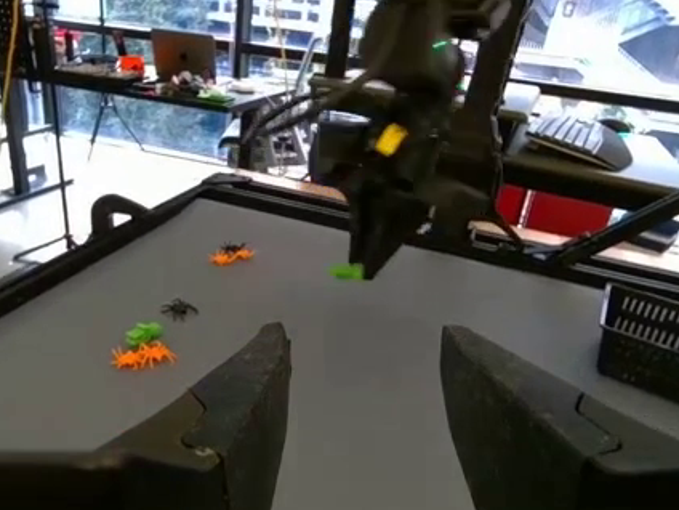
What's the z-distance of the point at x=348, y=307 from the camera? In centimetres, please. Digits only.
53.9
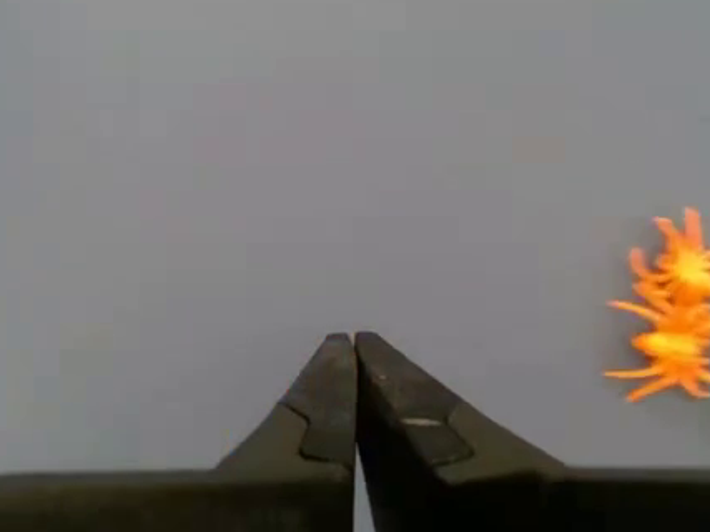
What's the z-distance of the point at x=230, y=330 from the camera? In centimetres, please. Digits only.
14.0
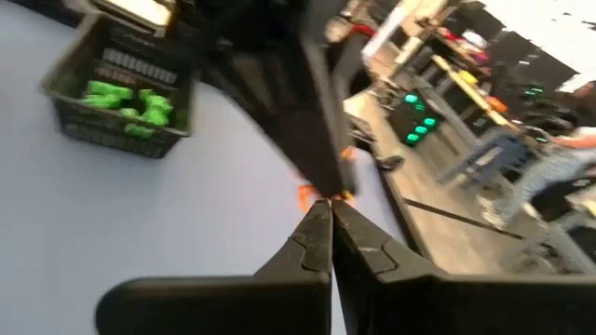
What's the z-distance of the point at x=546, y=210 from the camera? In centimetres, please. Digits only.
332.0
